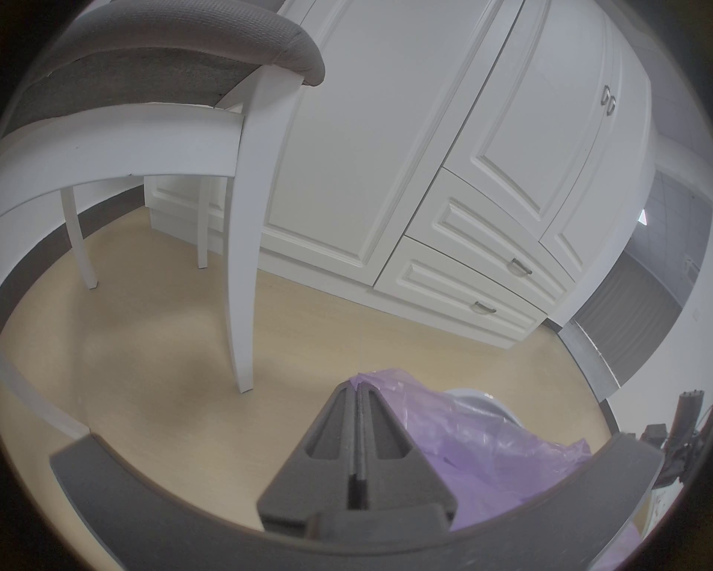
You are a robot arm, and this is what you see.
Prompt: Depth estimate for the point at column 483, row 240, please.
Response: 0.451 metres.

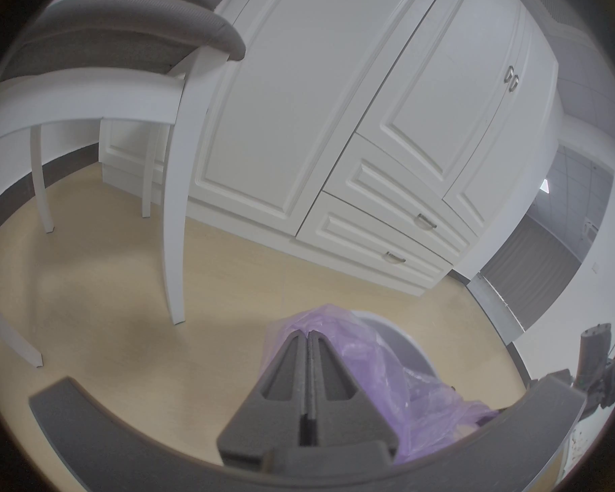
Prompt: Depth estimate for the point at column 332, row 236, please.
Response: 0.586 metres.

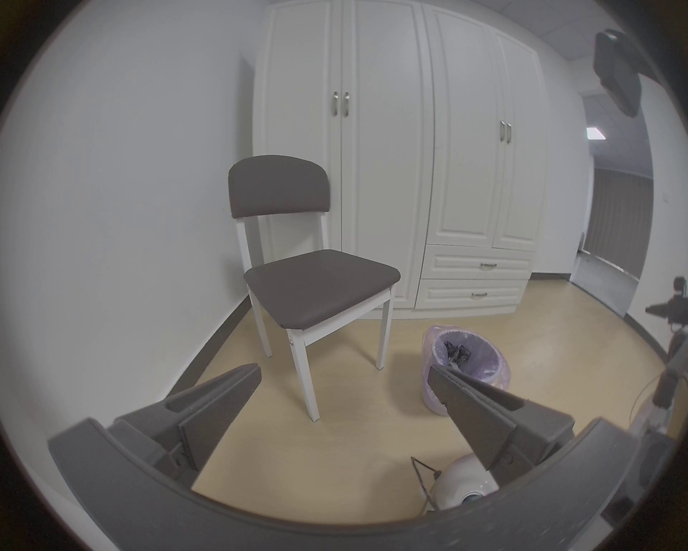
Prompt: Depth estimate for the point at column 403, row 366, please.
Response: 0.725 metres.

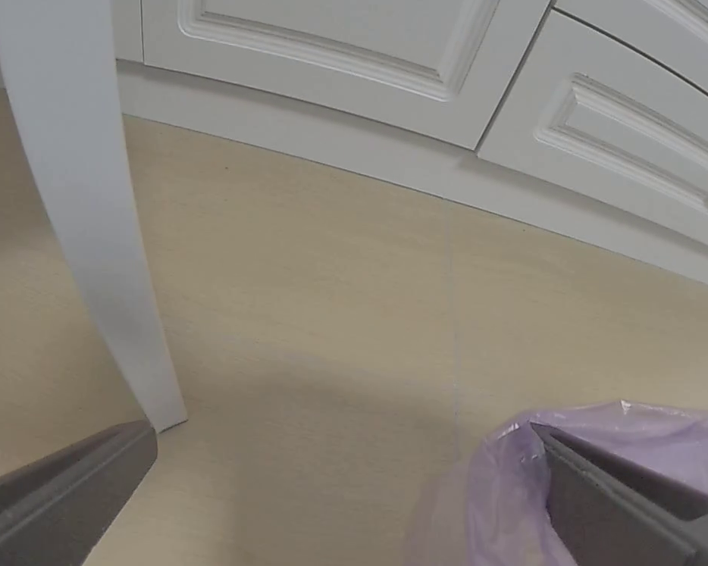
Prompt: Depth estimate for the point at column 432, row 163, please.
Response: 0.459 metres.

